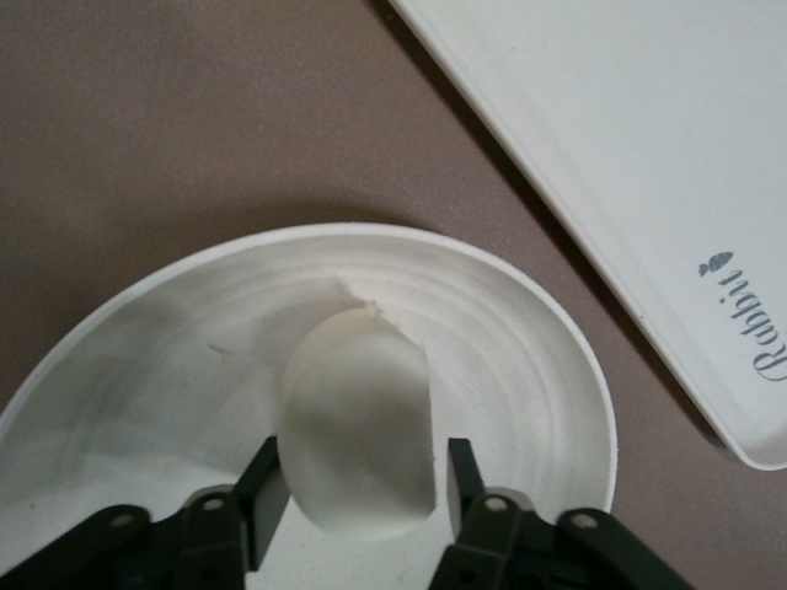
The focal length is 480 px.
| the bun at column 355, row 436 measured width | 4.2 centimeters |
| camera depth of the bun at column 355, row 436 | 12.6 centimeters |
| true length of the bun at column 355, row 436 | 6.5 centimeters |
